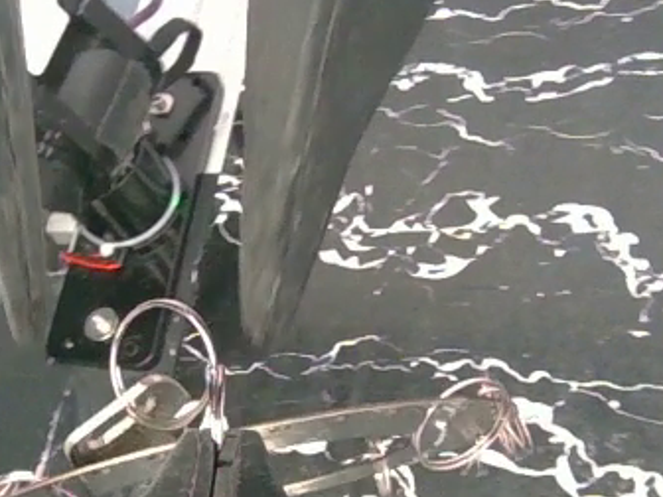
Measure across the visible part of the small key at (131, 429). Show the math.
Real size ≈ 6.8 cm
Edge pixels: (84, 466), (184, 389)
Apparent size = √((184 - 84)² + (466 - 389)²) = 126 px
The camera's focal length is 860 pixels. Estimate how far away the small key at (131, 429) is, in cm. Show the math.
Depth = focal length × real size / apparent size = 860 × 6.8 / 126 = 46.4 cm
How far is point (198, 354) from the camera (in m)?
0.467
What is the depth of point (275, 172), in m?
0.129
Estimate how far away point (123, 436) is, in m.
0.456
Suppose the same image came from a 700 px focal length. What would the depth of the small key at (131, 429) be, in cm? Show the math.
Depth = focal length × real size / apparent size = 700 × 6.8 / 126 = 37.8 cm
